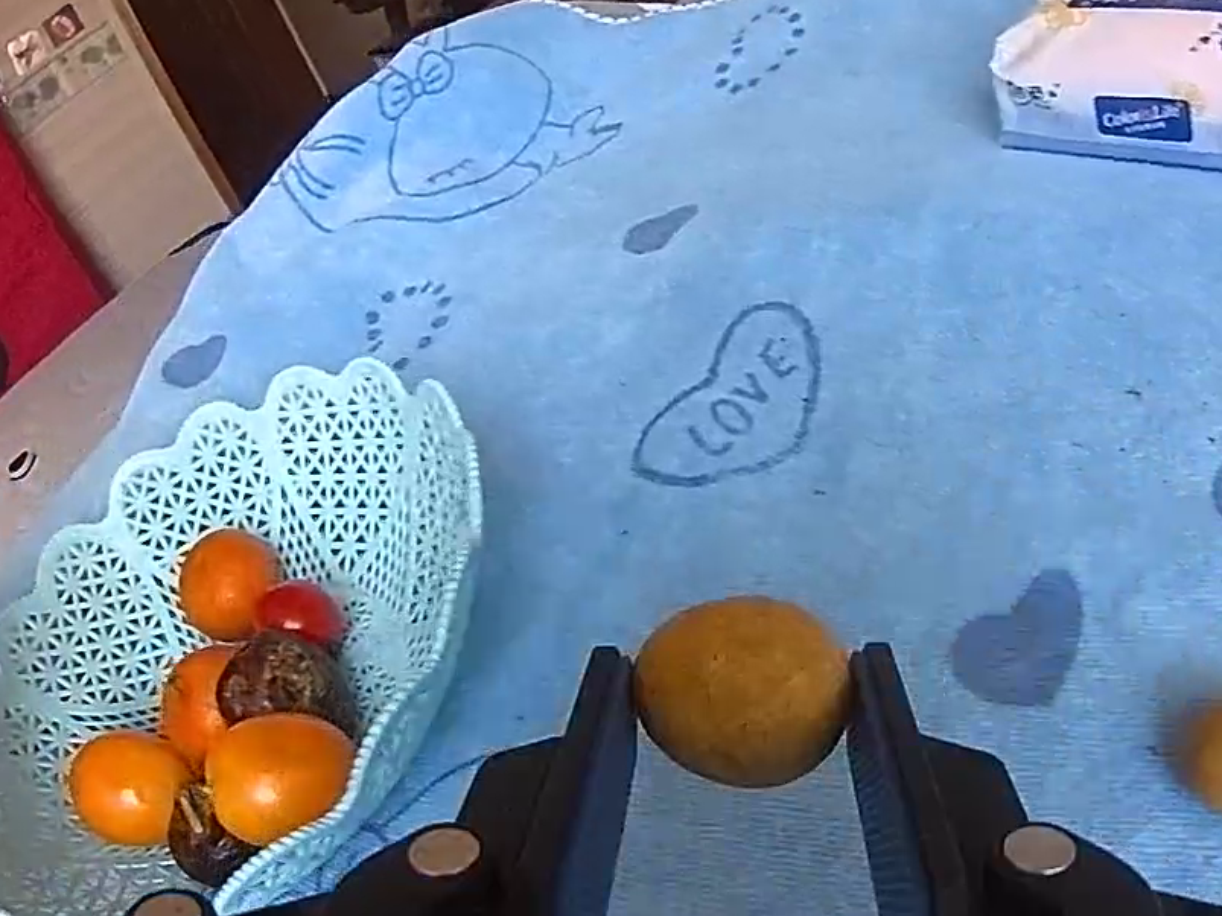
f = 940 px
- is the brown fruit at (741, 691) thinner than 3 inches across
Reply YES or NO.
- YES
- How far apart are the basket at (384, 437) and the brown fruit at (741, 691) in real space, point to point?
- The distance is about 9.1 inches.
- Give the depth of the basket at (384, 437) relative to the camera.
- The basket at (384, 437) sits about 11.9 inches away.
